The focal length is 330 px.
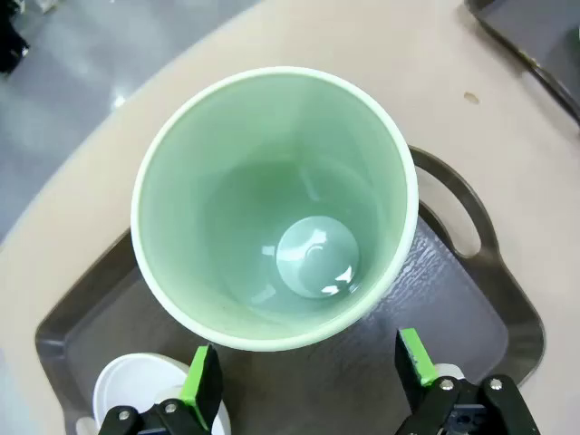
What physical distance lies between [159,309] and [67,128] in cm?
146.2

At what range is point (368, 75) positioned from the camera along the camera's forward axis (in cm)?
27.4

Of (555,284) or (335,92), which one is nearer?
(335,92)

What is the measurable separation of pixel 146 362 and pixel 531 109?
42.3cm

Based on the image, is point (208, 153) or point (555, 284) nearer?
point (208, 153)

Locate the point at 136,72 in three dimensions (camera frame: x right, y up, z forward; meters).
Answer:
(-0.676, 0.691, 1.284)

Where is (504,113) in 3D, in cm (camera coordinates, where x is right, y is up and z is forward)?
(21.6, 10.9, 26.0)

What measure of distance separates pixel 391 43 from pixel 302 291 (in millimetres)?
253

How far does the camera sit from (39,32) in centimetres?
149.2

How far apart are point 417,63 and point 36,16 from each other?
275.7cm

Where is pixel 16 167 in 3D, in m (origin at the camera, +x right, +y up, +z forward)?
(-1.354, 0.289, 1.248)

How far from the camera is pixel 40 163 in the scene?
123.3 centimetres

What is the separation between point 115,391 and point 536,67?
0.502m

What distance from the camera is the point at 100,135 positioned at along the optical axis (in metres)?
0.279

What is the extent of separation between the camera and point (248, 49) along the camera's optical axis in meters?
0.288

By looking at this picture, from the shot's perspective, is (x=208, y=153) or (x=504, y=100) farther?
(x=504, y=100)

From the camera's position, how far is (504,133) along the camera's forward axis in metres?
0.256

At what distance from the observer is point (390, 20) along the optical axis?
0.288 m

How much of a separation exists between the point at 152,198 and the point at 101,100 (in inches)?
59.50

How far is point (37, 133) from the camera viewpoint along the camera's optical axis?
1.274m

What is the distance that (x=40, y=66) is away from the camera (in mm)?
1393
